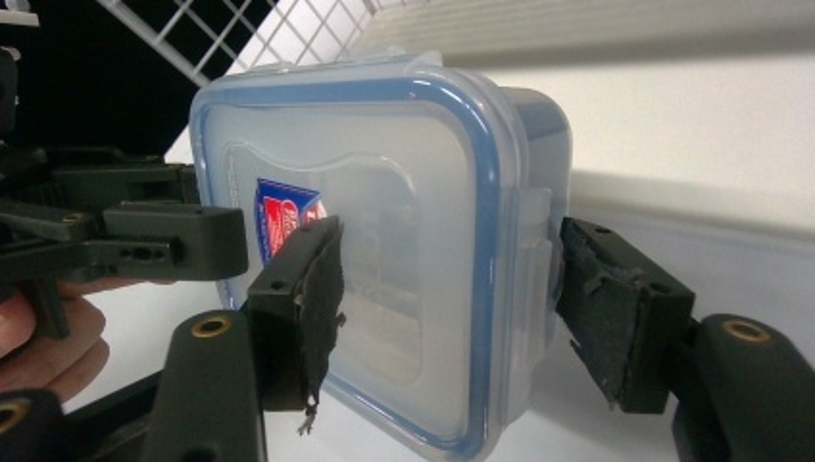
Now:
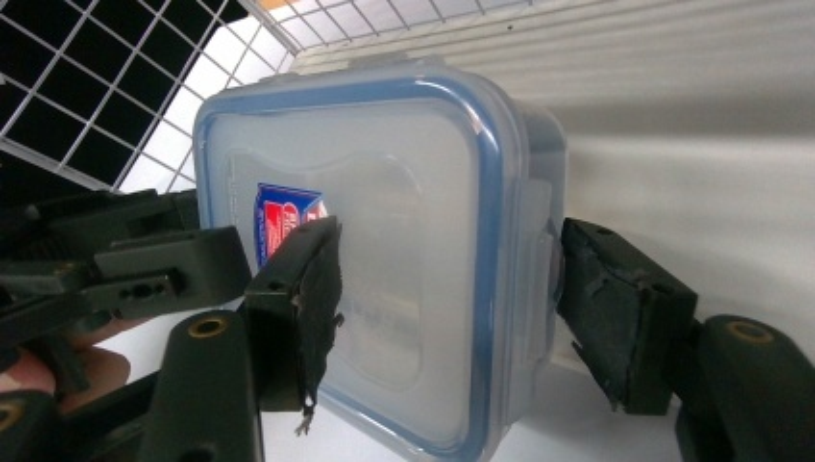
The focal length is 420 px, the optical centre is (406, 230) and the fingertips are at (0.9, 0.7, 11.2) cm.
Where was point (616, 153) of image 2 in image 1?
[637, 80]
